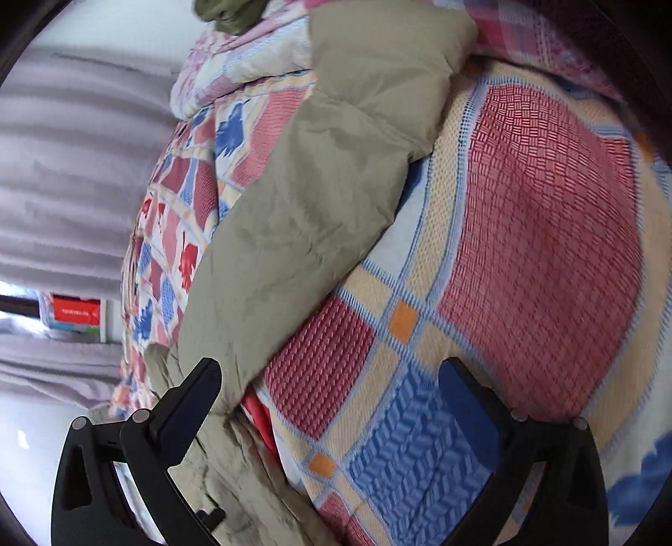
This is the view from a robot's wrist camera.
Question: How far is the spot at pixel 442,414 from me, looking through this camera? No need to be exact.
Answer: Close to 11 cm.

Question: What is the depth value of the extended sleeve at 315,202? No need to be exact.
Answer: 17 cm from the camera.

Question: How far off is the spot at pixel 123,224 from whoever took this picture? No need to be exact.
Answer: I'd estimate 79 cm.

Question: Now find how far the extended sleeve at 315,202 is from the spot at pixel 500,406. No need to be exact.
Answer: Around 16 cm.

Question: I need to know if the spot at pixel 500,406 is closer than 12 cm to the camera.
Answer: Yes.

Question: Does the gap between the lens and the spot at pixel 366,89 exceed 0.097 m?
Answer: Yes.

